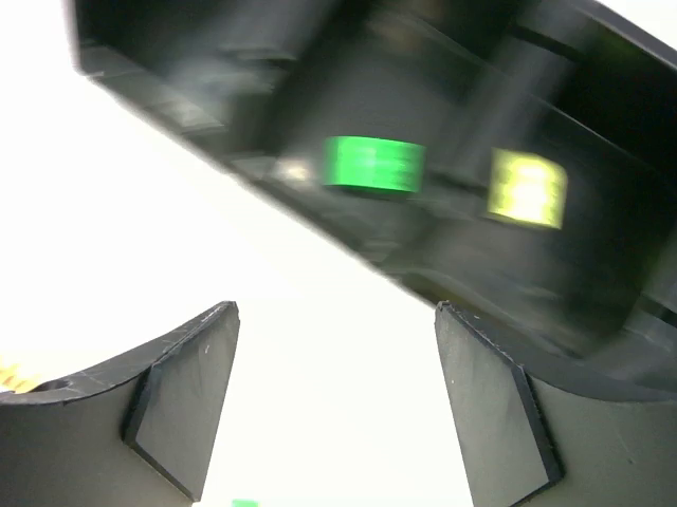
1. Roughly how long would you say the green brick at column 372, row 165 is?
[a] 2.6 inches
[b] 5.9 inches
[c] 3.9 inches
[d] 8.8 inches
a
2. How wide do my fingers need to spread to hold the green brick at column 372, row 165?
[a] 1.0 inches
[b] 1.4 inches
b
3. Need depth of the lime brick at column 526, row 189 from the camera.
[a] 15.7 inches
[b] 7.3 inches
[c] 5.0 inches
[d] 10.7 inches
d
